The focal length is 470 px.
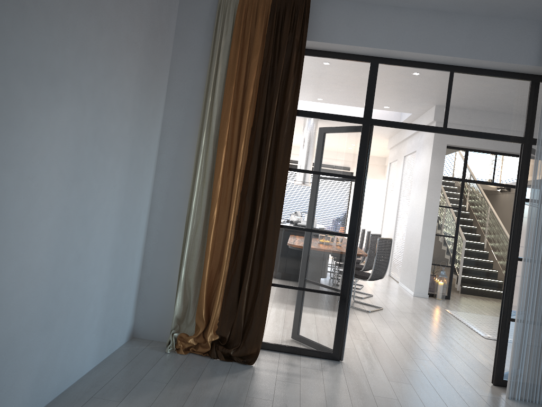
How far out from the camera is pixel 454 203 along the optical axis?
8362 millimetres

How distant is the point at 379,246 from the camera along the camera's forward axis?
640 centimetres

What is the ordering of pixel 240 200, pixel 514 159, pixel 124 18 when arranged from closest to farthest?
pixel 124 18 < pixel 240 200 < pixel 514 159

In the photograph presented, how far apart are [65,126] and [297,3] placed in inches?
90.9

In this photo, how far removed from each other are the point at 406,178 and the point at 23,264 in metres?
8.94

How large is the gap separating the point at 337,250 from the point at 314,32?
1.90 metres

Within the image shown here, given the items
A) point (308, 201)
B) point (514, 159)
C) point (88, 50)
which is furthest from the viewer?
point (514, 159)

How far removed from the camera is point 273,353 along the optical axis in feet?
13.4

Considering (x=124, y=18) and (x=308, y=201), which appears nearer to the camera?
(x=124, y=18)

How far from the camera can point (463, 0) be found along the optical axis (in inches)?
145

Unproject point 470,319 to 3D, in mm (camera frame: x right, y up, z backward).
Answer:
(2827, -1818, -6639)

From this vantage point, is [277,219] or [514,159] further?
[514,159]

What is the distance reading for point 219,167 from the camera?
12.8 feet

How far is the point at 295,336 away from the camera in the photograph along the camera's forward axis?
415 cm

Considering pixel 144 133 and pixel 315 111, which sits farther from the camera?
pixel 315 111

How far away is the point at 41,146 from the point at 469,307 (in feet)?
24.1

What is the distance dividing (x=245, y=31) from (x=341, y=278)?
229 centimetres

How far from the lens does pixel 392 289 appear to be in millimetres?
8584

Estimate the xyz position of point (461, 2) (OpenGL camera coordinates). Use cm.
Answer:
(152, 150, -374)

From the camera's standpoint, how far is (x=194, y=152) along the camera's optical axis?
4027 mm

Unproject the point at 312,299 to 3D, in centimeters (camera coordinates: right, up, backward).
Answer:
(36, -95, -415)

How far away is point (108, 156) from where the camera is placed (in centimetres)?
304

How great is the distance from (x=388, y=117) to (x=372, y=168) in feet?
41.6
